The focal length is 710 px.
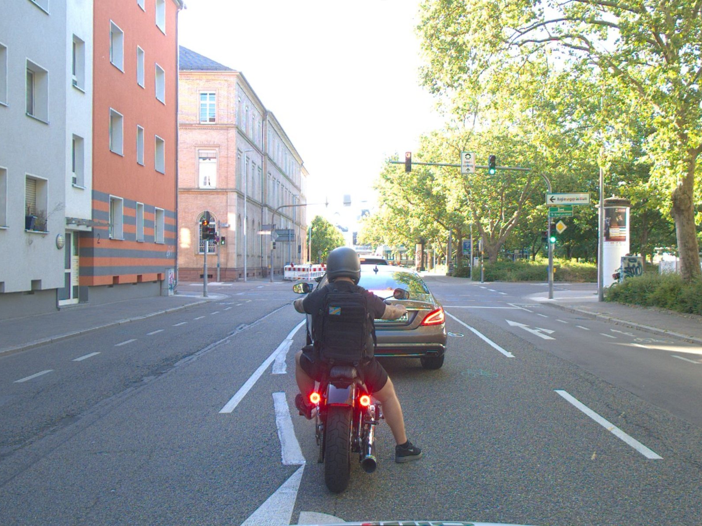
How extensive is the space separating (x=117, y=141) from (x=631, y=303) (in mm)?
18372

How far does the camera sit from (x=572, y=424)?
22.0 feet

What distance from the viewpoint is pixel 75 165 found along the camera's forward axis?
21.5m

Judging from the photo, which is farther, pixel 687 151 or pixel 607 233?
pixel 607 233

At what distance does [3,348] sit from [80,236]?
9990mm

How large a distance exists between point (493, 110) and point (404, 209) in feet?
173

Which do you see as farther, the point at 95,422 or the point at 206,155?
the point at 206,155

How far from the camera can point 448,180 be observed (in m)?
60.1

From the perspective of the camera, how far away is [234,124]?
159ft

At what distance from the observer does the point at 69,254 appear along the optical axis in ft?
70.8

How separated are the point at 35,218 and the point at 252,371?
35.1 ft

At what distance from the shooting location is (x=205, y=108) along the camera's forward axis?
177ft

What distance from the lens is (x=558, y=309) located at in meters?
24.1

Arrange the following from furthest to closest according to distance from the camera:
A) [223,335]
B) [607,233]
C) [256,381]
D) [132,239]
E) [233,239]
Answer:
1. [233,239]
2. [607,233]
3. [132,239]
4. [223,335]
5. [256,381]

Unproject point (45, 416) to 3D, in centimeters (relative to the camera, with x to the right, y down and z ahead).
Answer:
(-310, 149, 735)

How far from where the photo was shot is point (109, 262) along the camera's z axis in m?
23.4

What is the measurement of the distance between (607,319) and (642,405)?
13.3m

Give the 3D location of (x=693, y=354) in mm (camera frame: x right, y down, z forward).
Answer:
(6037, 1538, 12239)

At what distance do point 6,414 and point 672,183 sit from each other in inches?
857

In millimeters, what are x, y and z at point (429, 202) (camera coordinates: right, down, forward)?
(7832, -5727, 70185)

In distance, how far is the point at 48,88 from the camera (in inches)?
748

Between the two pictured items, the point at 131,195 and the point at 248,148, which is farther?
the point at 248,148

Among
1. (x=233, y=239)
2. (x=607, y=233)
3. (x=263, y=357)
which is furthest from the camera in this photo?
(x=233, y=239)
